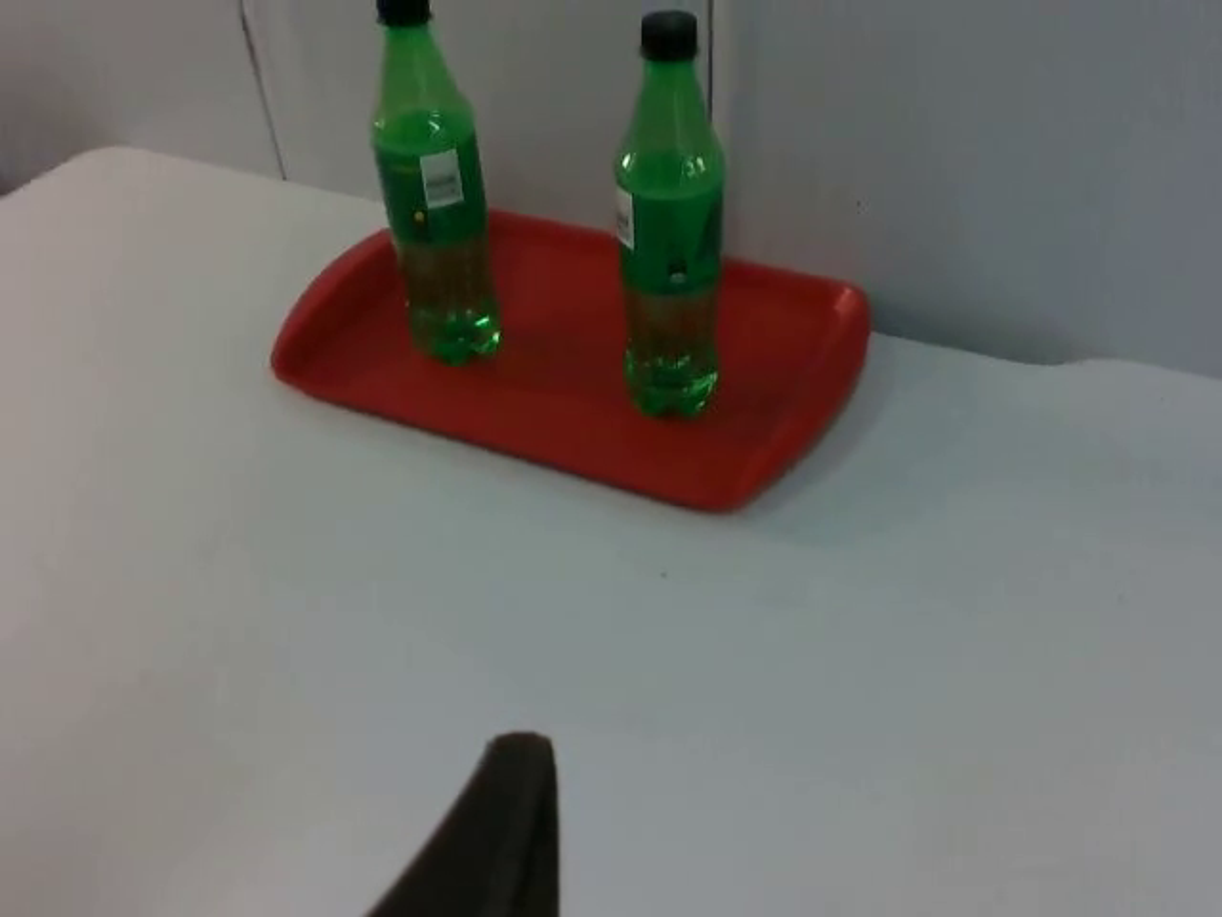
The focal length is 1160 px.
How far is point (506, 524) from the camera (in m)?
0.674
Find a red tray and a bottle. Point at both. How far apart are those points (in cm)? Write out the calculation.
Red tray: at (548, 402), depth ≈ 75.7 cm
Bottle: at (426, 151), depth ≈ 68.8 cm
Offset in the image plane ≈ 15.7 cm
Depth offset = 75.7 − 68.8 = 6.9 cm
Total distance = √(offset in the image plane² + depth offset²) = √(15.7² + 6.9²) = 17.1 cm
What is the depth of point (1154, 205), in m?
0.699
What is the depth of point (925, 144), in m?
0.737
